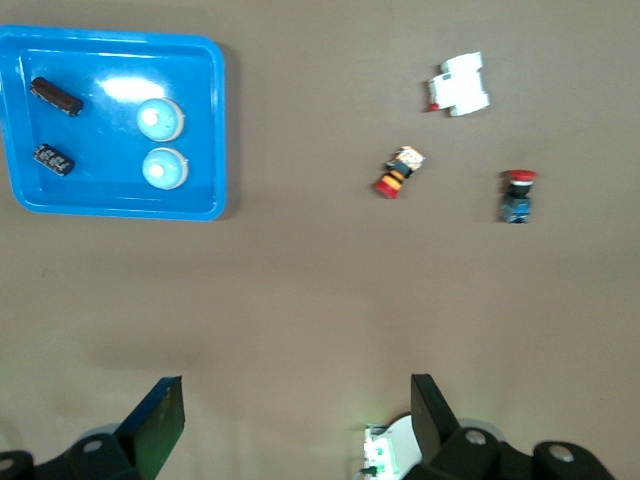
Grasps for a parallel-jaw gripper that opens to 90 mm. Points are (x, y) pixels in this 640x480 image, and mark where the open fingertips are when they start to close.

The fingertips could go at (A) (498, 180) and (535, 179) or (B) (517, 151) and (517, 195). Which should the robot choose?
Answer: A

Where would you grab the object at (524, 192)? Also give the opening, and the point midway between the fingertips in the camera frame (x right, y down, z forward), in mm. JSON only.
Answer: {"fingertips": [[503, 221], [528, 167]], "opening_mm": 90, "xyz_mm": [302, -72, 601]}

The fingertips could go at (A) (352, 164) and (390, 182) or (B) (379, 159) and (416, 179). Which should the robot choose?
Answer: B

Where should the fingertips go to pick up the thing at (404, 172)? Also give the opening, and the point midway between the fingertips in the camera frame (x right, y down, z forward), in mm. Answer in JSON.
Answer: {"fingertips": [[381, 159], [411, 181]], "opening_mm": 58, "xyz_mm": [115, -110, 596]}

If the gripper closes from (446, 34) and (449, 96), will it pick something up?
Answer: No

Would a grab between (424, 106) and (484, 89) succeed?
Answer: Yes

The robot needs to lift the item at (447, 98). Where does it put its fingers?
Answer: [[445, 56], [458, 119]]

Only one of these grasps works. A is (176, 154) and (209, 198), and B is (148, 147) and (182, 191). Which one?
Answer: B

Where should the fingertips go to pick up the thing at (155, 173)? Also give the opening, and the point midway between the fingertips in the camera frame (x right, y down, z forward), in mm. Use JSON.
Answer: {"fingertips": [[155, 190], [180, 143]], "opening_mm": 87, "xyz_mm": [-240, -115, 600]}

